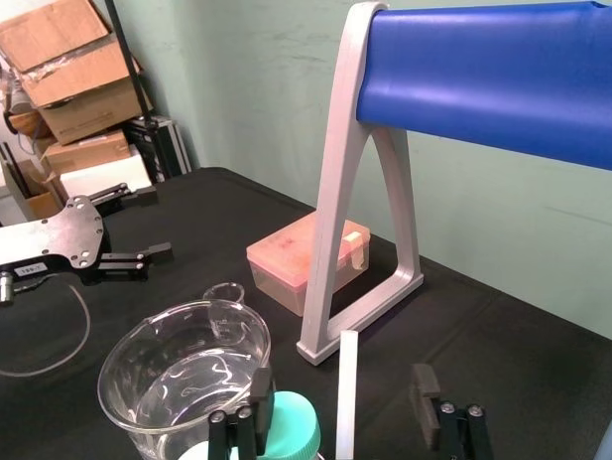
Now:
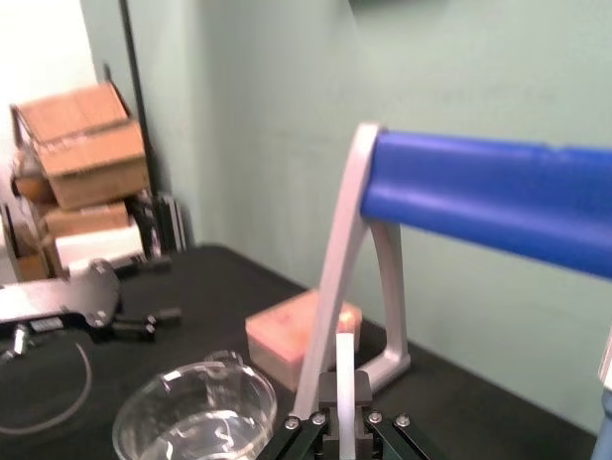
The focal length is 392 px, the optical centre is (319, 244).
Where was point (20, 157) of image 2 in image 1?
[4, 89]
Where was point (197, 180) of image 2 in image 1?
[193, 99]
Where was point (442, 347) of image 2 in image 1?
[458, 258]
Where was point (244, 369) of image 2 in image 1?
[235, 305]
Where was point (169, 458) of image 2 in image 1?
[166, 401]
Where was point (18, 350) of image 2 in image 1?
[2, 297]
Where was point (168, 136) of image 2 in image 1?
[155, 52]
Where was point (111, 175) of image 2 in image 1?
[103, 101]
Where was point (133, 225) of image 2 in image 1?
[135, 153]
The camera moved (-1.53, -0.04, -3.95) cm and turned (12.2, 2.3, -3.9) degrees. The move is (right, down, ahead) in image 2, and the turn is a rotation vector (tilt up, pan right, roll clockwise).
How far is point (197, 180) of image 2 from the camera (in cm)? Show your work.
Same point in image 1: (193, 99)
Lens distortion: small
Corrected for the turn = (193, 99) rotated by (-12.2, -2.3, 3.9) degrees = (190, 179)
Shift in x = 190 - 197 = -7 px, too small to triangulate
Estimated depth: about 152.2 cm
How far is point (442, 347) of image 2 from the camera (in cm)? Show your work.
Same point in image 1: (458, 258)
Lens distortion: small
Corrected for the turn = (458, 258) rotated by (-12.2, -2.3, 3.9) degrees = (441, 352)
Shift in y = 352 - 347 = 5 px, too small to triangulate
Estimated depth: about 80.6 cm
